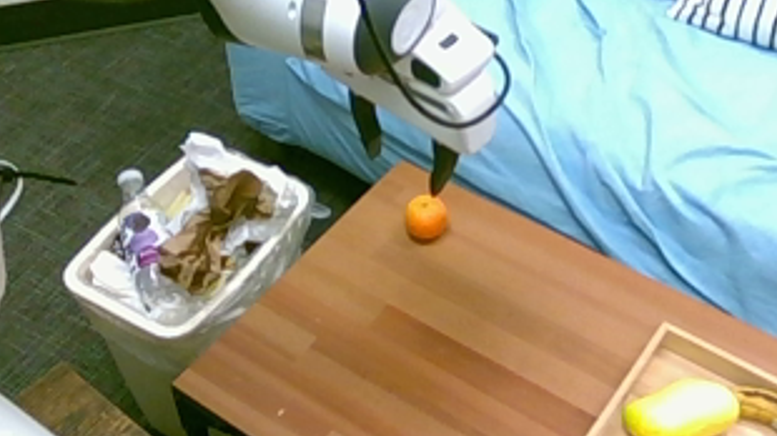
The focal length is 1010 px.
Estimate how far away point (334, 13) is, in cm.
76.9
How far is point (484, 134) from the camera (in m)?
0.940
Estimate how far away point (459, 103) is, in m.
0.898
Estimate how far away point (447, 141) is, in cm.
97.6
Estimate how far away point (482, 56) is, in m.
0.892
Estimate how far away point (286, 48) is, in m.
0.809
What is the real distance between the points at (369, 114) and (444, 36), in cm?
17.5
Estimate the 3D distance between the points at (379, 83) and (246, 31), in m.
0.200
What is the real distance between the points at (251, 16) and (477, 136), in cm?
24.7
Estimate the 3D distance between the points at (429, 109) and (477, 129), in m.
0.052
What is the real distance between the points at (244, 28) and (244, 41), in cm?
1.8
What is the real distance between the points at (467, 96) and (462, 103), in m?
0.008
